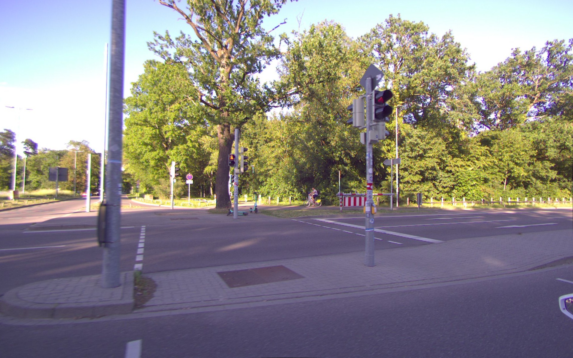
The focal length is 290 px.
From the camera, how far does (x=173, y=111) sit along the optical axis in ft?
136

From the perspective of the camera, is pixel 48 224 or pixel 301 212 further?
pixel 301 212

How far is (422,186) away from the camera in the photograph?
3438cm

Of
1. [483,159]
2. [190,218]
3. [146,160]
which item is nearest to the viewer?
[190,218]

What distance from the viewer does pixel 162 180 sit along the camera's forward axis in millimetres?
42301

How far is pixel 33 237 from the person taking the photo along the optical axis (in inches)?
315

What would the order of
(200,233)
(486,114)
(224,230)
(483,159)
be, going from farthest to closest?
(486,114) > (483,159) > (224,230) > (200,233)

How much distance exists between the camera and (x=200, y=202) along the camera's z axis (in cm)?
3159

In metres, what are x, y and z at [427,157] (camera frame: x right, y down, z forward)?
(16.69, -2.78, 35.28)

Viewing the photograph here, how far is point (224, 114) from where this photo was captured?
56.4ft

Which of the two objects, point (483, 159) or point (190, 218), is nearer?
point (190, 218)

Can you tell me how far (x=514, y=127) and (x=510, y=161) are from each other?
36.9ft

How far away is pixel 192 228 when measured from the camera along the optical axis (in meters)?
10.2

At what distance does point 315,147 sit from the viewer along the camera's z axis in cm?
2856

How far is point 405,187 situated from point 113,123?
32880 millimetres

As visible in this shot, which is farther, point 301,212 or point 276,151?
point 276,151

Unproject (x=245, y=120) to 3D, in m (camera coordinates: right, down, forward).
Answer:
(-2.66, -3.59, 18.22)

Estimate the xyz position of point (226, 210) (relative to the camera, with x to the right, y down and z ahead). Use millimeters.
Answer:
(-3586, 1644, 17048)

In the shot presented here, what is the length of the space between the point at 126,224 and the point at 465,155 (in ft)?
127

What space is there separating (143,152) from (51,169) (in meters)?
18.0

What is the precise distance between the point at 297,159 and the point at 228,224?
19.8 m

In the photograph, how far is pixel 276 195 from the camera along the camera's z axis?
127 feet

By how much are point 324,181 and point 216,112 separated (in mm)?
16766
